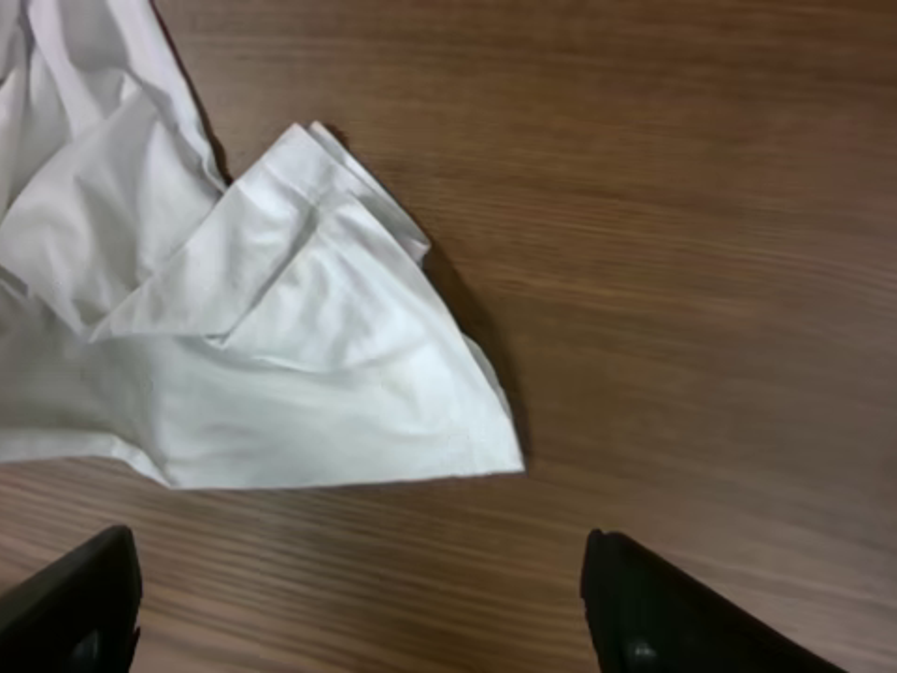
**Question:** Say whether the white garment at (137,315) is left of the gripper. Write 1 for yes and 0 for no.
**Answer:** 1

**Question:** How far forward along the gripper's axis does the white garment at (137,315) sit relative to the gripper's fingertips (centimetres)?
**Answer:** Around 23.9 cm to go.

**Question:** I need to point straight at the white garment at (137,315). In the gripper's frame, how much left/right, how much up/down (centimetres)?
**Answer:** You'd move 13.3 cm left and 5.9 cm down.

